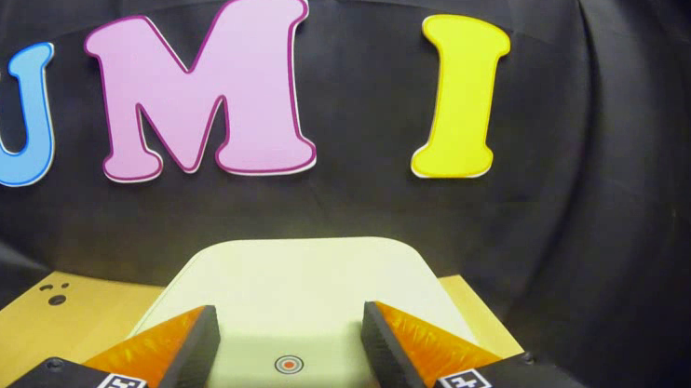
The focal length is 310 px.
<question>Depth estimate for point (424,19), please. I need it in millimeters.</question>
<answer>approx. 359 millimeters</answer>
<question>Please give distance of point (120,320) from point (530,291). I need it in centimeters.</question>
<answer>approx. 93.3 centimeters</answer>
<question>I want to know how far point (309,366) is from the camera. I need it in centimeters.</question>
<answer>approx. 12.5 centimeters</answer>
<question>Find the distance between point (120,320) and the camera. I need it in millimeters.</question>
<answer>approx. 434 millimeters</answer>
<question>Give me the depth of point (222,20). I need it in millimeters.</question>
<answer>approx. 316 millimeters</answer>
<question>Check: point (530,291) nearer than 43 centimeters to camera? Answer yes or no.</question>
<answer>no</answer>
